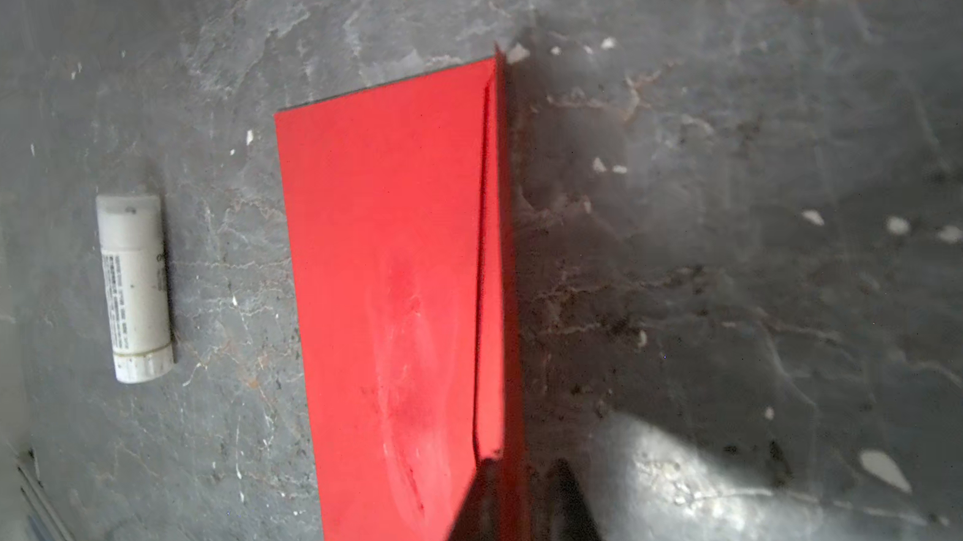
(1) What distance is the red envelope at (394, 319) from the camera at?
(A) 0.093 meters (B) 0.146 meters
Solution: (B)
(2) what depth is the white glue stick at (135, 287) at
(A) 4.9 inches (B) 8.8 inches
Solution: (B)
